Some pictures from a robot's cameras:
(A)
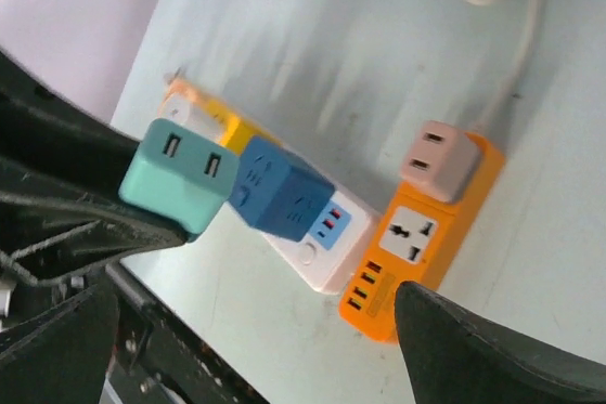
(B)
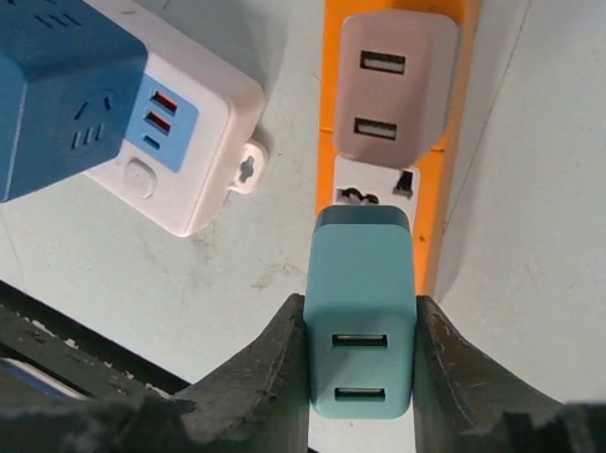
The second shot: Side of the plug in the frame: right.
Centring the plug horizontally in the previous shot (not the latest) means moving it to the right.
